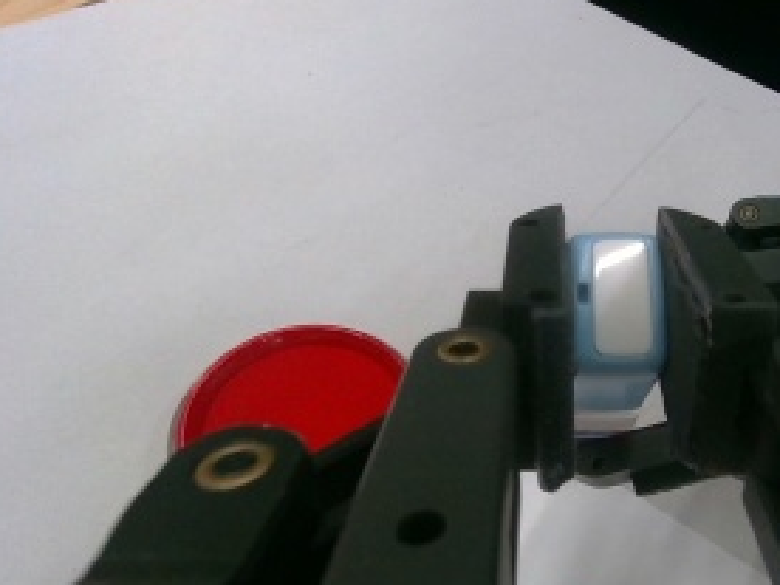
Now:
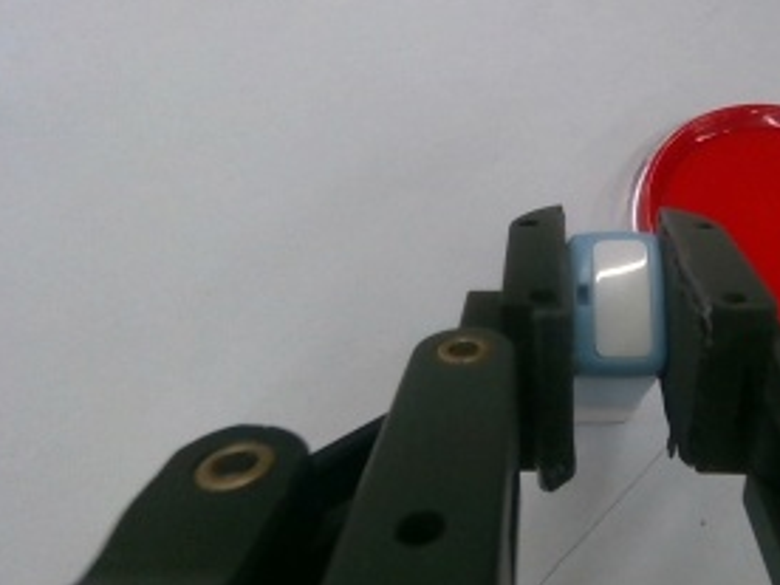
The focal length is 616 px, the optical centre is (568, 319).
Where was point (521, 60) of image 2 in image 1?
[109, 293]
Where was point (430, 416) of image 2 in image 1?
on the gripper
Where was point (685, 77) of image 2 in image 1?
[266, 301]
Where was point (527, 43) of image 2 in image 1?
[118, 277]
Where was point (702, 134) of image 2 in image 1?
[252, 354]
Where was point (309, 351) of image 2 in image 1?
out of view
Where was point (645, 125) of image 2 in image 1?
[221, 345]
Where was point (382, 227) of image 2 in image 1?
out of view
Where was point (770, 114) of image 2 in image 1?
[315, 333]
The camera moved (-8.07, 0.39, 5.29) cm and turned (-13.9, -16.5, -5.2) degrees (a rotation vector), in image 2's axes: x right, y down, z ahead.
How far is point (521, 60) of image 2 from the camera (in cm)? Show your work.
In image 1: (109, 293)
Lens distortion: small
With the camera's turn undone = (109, 293) rotated by (13.9, 16.5, 5.2) degrees = (338, 123)
Disparity in x = 338 - 521 = -183 px
Pixels from centre = 338 - 568 = -230 px
Depth = (focal length × move right - pixels from centre × move ahead) / disparity = (616 × (-8.07) - (-230) × 5.29) / (-183) = (-4971.12 - (-1216.7)) / (-183) = -3754.42 / (-183) = 20.5 cm
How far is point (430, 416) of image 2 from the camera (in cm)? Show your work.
In image 1: it moves with the camera, so can't triangulate
Estimated depth ≈ 6.7 cm
